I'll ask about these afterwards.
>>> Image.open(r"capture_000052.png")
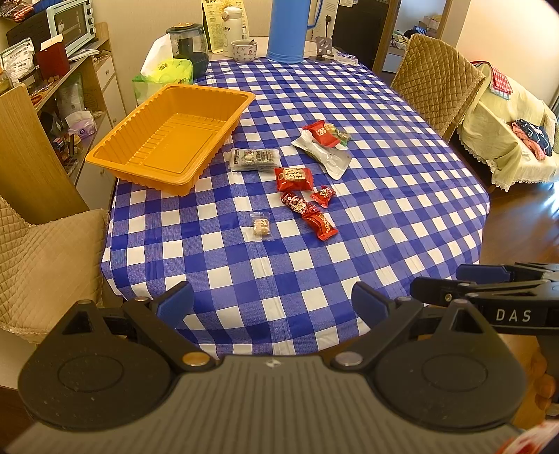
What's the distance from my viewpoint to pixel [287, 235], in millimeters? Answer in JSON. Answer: {"result_mm": 363}
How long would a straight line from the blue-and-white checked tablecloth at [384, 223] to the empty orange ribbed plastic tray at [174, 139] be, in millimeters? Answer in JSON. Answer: {"result_mm": 413}
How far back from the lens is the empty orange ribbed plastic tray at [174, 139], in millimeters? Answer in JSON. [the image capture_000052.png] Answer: {"result_mm": 469}
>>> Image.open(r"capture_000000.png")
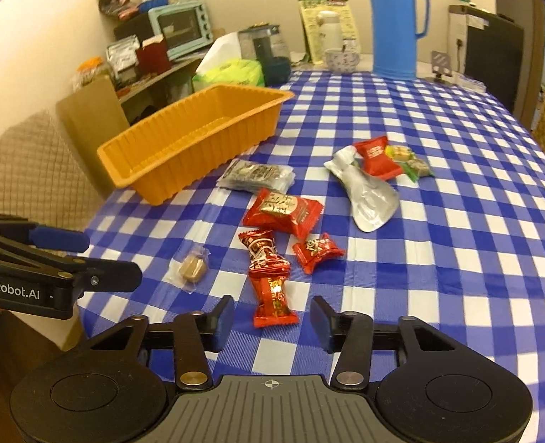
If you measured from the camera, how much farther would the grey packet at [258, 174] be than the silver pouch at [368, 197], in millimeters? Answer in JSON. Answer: {"result_mm": 45}
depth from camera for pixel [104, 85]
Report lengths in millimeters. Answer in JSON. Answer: {"result_mm": 671}
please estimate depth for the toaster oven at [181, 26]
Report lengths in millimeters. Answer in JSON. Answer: {"result_mm": 1043}
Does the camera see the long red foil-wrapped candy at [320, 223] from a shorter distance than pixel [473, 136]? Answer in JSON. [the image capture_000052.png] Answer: {"result": true}
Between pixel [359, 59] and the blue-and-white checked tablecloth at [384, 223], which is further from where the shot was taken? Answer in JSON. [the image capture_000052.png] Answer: {"result": "pixel [359, 59]"}
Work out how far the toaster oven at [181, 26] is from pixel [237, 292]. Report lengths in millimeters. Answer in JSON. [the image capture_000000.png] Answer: {"result_mm": 1416}
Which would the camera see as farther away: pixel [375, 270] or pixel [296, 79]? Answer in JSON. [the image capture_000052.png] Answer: {"result": "pixel [296, 79]"}
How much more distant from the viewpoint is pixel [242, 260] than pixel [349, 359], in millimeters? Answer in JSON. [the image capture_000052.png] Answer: {"result_mm": 273}
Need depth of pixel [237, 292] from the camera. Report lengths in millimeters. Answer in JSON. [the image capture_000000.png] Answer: {"result_mm": 219}
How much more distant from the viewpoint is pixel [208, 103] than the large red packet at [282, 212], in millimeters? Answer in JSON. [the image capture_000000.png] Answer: {"result_mm": 232}
